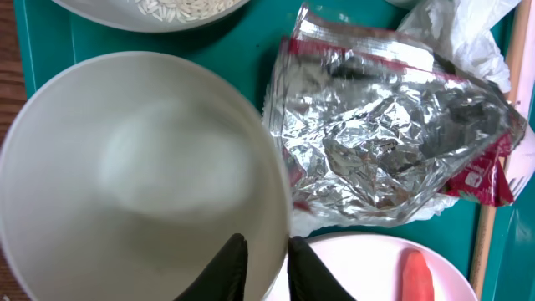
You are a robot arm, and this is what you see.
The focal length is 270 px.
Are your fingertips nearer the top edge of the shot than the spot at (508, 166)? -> no
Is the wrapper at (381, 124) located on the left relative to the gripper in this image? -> no
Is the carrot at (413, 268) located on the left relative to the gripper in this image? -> no
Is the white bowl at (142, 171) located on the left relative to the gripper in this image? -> yes
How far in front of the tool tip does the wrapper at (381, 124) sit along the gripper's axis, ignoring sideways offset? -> 0.04 meters
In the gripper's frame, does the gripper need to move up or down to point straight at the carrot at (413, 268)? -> down
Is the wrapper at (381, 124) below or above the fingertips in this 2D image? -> above
